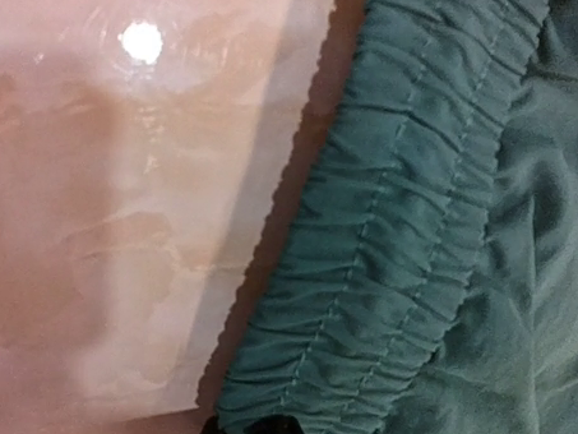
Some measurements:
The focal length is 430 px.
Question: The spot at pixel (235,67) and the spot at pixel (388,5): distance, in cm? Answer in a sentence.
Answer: The spot at pixel (235,67) and the spot at pixel (388,5) sit about 3.7 cm from each other.

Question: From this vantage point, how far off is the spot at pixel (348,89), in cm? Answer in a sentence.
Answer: From the viewpoint of this photo, the spot at pixel (348,89) is 8.8 cm away.

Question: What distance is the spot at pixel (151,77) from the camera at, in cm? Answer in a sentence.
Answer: Measured from the camera, the spot at pixel (151,77) is 7.3 cm away.

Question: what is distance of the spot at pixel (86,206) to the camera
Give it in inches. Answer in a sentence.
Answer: The depth of the spot at pixel (86,206) is 2.9 in.

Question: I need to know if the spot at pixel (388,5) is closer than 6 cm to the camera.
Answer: no

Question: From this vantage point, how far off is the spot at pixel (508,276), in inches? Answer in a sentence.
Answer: Relative to the camera, the spot at pixel (508,276) sits at a depth of 4.6 in.

